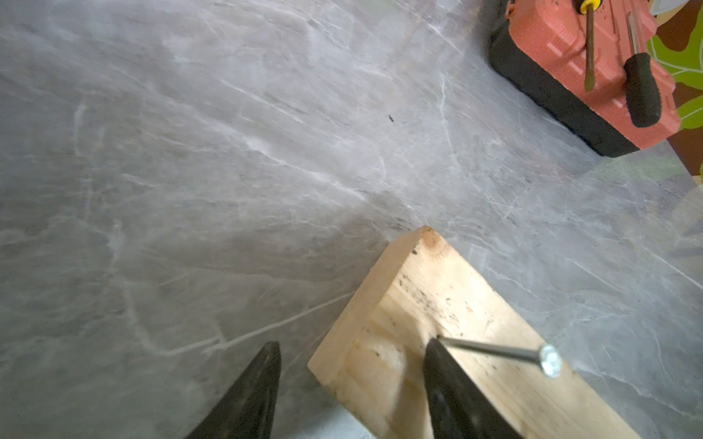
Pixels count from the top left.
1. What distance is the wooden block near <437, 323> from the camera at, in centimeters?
10.3 centimeters.
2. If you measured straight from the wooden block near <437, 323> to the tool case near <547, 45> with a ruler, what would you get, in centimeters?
26.1 centimeters.
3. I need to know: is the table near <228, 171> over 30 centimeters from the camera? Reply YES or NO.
NO.
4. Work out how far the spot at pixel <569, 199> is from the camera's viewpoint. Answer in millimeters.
235 millimeters.
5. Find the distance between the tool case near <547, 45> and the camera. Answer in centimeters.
22.1 centimeters.
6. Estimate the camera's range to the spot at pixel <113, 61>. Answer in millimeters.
131 millimeters.
